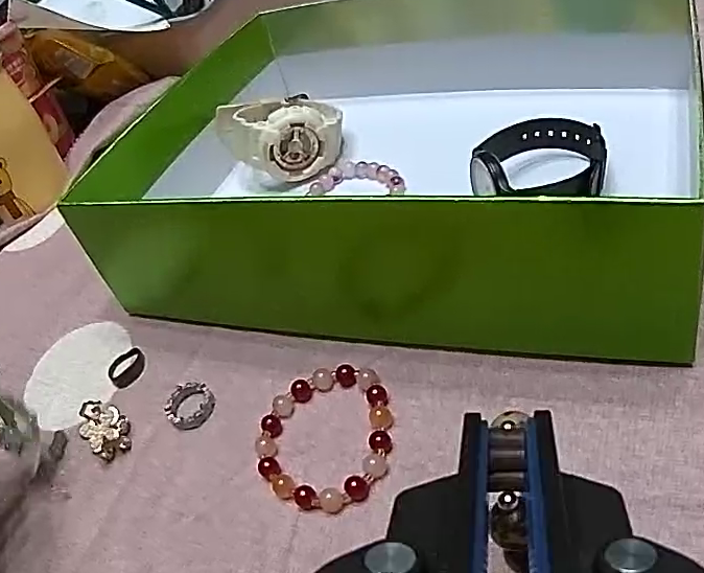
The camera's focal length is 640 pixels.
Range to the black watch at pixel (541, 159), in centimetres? 31.3 centimetres or so.
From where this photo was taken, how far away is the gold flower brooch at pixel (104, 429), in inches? The camera is 10.2 inches from the gold flower brooch at pixel (104, 429).
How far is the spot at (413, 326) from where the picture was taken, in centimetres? 24.1 centimetres or so.
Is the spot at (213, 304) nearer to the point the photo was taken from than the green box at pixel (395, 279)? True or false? false
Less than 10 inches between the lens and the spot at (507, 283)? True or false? true
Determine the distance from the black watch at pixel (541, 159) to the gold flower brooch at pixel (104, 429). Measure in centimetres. Around 24.6 centimetres.
